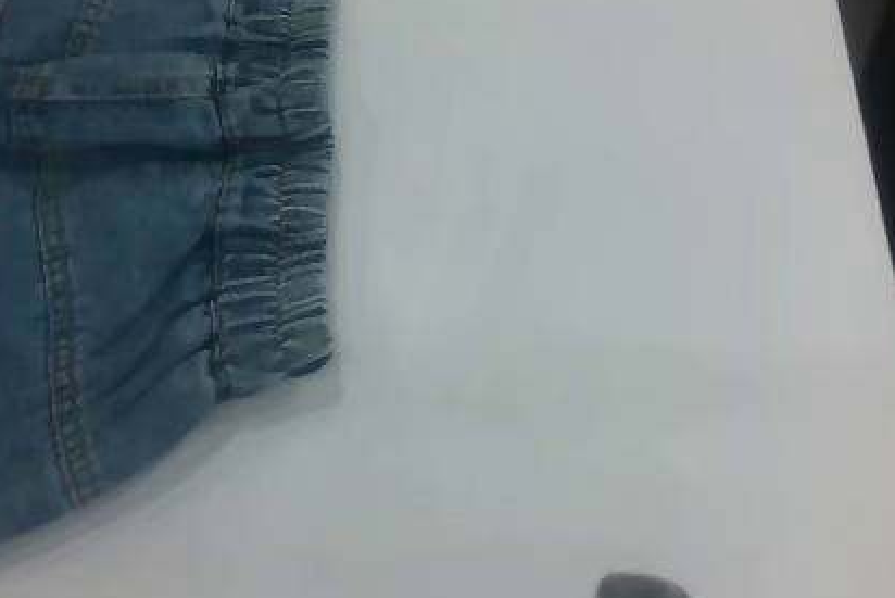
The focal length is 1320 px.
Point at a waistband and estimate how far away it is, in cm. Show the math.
Position in the image: (272, 88)
Edge pixels: (224, 166), (328, 167)
Apparent size = √((328 − 224)² + (167 − 166)²) = 104 px
Physical size ≈ 3.9 cm
Distance from the camera = focal length × physical size ÷ apparent size = 1320 × 3.9 ÷ 104 = 49.5 cm
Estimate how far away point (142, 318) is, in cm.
45.5
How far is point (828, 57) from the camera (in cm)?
53.7
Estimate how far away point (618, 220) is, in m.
0.492
